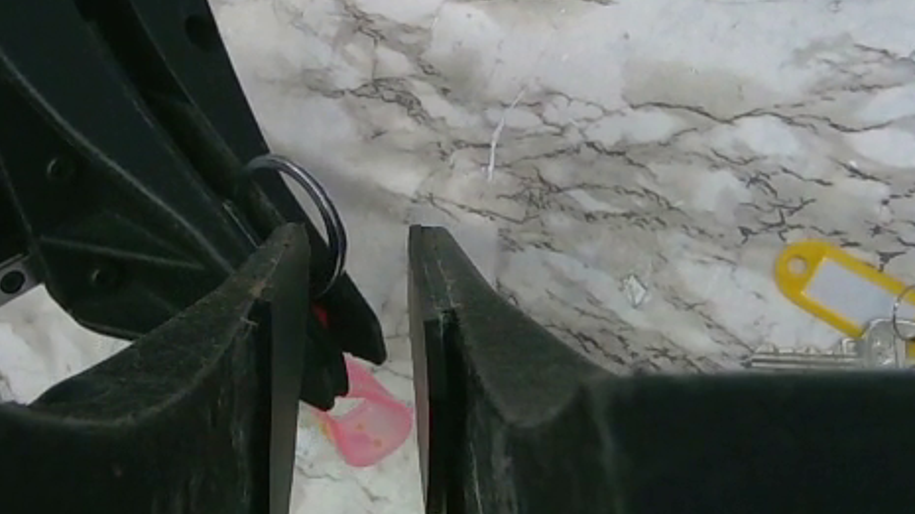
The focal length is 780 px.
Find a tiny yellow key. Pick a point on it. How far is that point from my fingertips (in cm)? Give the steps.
Where the fingertips would meet: at (357, 238), depth ~ 14.9 cm
Tiny yellow key: at (833, 286), depth ~ 24.8 cm
Forward = object depth - fingertip depth = 24.8 - 14.9 = 9.9 cm
Right of the fingertips ~ 14.9 cm
Down from the fingertips ~ 2.8 cm
Straight-line distance = sqrt(forward**2 + right**2 + down**2) = sqrt(9.9**2 + 14.9**2 + 2.8**2) = 18.1 cm
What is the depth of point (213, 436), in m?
0.069
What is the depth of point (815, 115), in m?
0.267
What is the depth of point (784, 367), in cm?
25.0
